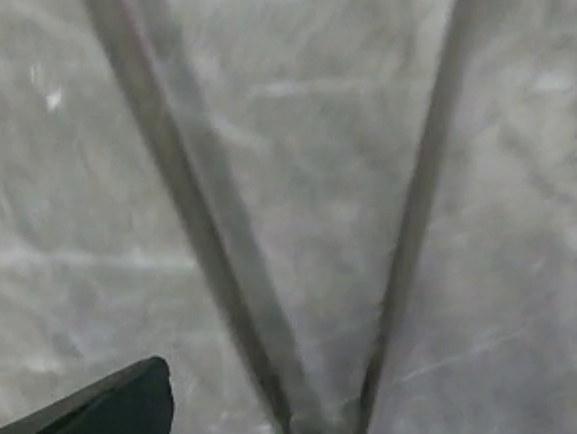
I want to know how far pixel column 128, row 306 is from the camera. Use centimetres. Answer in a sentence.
Pixel column 128, row 306 appears at a camera distance of 22.9 centimetres.
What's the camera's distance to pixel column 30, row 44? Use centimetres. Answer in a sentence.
In this image, the depth of pixel column 30, row 44 is roughly 20.2 centimetres.
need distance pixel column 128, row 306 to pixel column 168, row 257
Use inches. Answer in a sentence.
Measured point to point, pixel column 128, row 306 and pixel column 168, row 257 are 0.8 inches apart.
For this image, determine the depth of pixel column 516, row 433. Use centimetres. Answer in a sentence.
The depth of pixel column 516, row 433 is 23.7 centimetres.
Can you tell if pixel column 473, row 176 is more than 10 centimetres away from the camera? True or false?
True.
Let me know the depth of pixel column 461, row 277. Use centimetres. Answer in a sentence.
Pixel column 461, row 277 appears at a camera distance of 21.7 centimetres.
